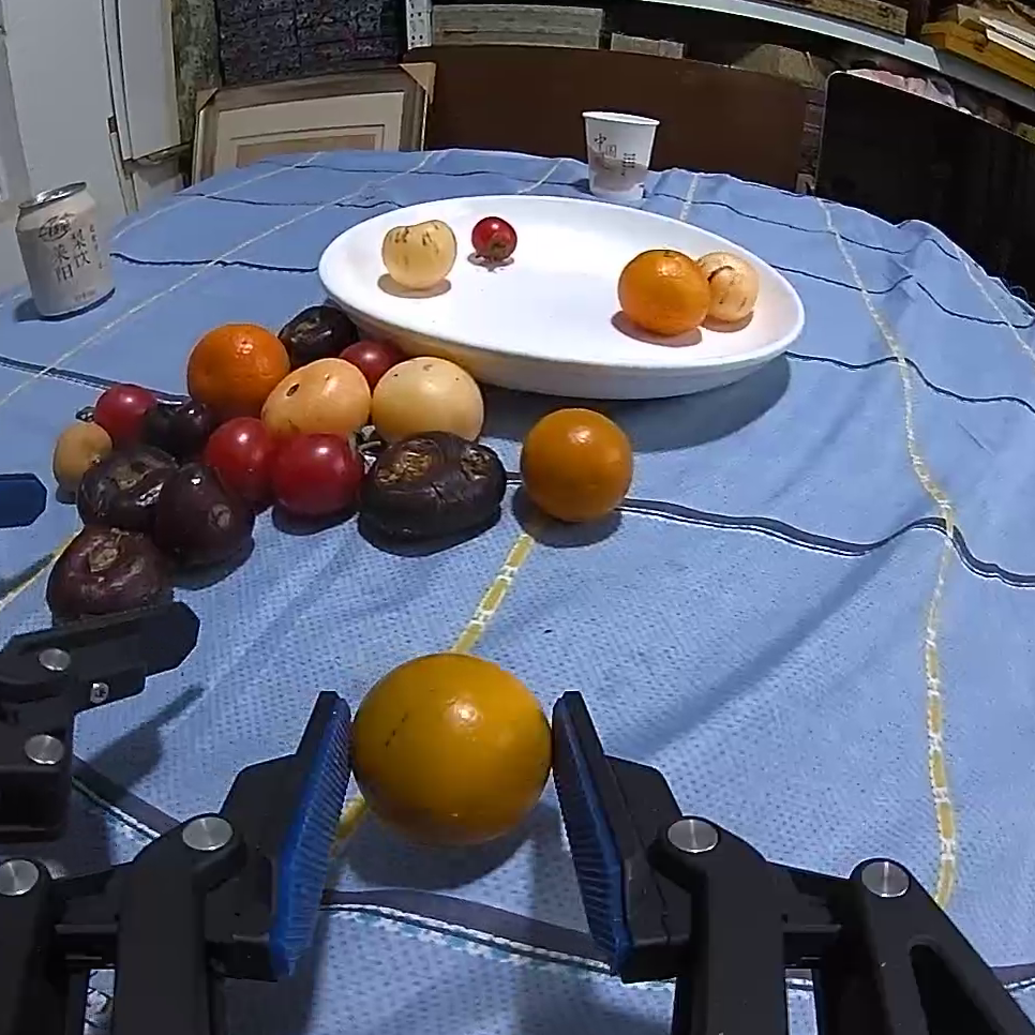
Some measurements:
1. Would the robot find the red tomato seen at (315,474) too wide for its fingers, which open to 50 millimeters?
no
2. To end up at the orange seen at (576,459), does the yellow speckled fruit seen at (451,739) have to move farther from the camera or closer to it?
farther
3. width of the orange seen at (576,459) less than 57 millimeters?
yes
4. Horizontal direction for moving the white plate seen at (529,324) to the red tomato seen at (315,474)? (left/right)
left
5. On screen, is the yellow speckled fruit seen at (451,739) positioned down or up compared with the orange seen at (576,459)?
down
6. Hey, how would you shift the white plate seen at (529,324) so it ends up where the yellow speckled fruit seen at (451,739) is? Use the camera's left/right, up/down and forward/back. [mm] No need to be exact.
left by 39 millimeters, then down by 144 millimeters, then back by 216 millimeters
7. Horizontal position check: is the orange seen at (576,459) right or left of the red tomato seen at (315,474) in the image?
right
